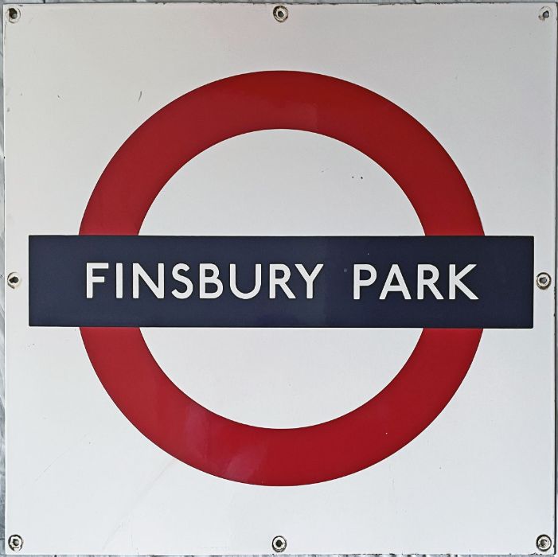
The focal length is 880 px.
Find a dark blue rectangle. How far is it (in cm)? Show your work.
Position in the image: (283, 311)
Edge pixels: (33, 279), (530, 283)
Size in pixels = √((530 − 33)² + (283 − 279)²) = 497 px
True size ≈ 55.1 cm
Distance = focal length × true size ÷ size in pixels = 880 × 55.1 ÷ 497 = 97.6 cm
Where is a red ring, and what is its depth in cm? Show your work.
Position in the image: (334, 122)
Edge pixels: (280, 482), (283, 72)
Size in pixels = √((283 − 280)² + (482 − 72)²) = 410 px
True size ≈ 45.4 cm
Distance = focal length × true size ÷ size in pixels = 880 × 45.4 ÷ 410 = 97.4 cm
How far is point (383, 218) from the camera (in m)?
0.98
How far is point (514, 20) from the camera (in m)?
0.98
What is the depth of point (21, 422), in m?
0.99
